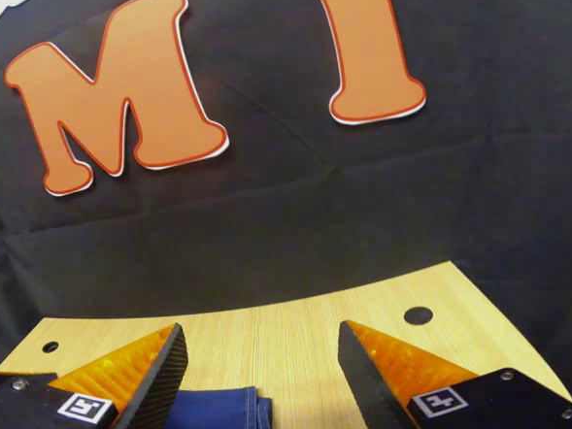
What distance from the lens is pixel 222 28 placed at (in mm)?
343

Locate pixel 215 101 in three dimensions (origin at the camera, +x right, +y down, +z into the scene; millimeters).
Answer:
(-96, -178, 395)

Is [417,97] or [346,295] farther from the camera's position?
[346,295]

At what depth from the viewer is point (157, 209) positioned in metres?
0.476

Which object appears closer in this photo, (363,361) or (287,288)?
(363,361)

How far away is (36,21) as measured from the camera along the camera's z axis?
0.286m

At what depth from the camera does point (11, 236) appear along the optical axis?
1.598 ft

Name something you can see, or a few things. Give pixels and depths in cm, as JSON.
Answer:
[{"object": "table", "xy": [299, 344], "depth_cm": 51.8}]

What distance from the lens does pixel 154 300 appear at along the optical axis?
60.0cm

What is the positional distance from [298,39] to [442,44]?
0.237 metres

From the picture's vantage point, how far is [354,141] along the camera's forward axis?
0.450 meters

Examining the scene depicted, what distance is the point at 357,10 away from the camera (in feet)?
1.123

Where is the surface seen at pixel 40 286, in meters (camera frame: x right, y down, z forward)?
(-0.598, 0.218, 0.570)

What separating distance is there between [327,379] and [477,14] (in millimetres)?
731

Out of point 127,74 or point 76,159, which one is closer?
point 127,74

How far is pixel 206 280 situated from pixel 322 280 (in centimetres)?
23.1

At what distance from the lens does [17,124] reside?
14.43 inches

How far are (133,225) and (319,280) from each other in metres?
0.375
